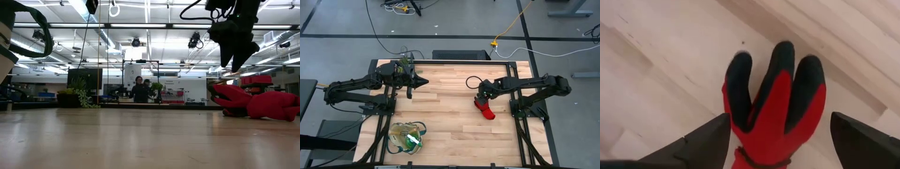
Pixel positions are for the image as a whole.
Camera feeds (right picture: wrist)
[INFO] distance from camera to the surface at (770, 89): 156 mm.
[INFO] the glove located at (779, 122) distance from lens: 159 mm.
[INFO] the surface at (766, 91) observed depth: 158 mm.
